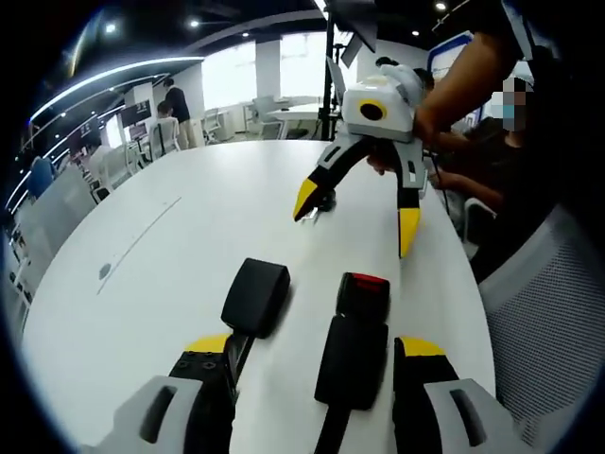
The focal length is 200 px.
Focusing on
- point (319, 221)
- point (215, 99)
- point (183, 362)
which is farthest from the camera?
point (215, 99)

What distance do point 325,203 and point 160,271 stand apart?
0.907 ft

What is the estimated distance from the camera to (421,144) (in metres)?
0.18

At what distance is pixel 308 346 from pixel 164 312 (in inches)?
6.83

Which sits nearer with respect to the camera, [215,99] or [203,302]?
[203,302]

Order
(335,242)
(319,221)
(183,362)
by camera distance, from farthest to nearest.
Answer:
(319,221)
(335,242)
(183,362)

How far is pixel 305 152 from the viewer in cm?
55.0

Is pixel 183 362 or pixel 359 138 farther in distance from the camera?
pixel 359 138

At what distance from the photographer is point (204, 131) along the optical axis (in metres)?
3.07

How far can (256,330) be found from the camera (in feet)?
0.52

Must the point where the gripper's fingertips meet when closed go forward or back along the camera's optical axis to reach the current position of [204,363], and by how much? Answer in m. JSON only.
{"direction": "back", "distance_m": 0.045}

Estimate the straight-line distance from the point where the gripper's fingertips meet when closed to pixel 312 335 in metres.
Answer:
0.06

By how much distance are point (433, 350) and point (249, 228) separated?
0.900 ft

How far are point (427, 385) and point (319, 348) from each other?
125 millimetres

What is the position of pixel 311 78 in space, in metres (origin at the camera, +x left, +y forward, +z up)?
(0.029, 2.920, 3.190)

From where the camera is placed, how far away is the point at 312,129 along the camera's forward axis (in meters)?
2.30

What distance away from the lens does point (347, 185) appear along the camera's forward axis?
38.8 cm

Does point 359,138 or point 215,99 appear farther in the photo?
point 215,99

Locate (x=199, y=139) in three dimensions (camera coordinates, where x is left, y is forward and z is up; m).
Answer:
(2.054, 2.869, 1.875)

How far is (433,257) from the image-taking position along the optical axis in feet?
0.79

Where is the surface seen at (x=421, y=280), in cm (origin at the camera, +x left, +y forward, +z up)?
(-13.2, 21.6, -4.6)

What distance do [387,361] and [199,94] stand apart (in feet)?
18.04

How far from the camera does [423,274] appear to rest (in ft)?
0.73

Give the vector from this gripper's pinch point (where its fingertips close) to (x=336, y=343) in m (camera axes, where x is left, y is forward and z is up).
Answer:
(-0.014, 0.024, -0.019)

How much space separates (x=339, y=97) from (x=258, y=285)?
79.1 centimetres

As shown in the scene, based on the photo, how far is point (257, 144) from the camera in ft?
2.14

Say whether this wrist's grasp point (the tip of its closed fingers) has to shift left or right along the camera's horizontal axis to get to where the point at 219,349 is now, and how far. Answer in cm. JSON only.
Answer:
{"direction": "left", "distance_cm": 5.1}
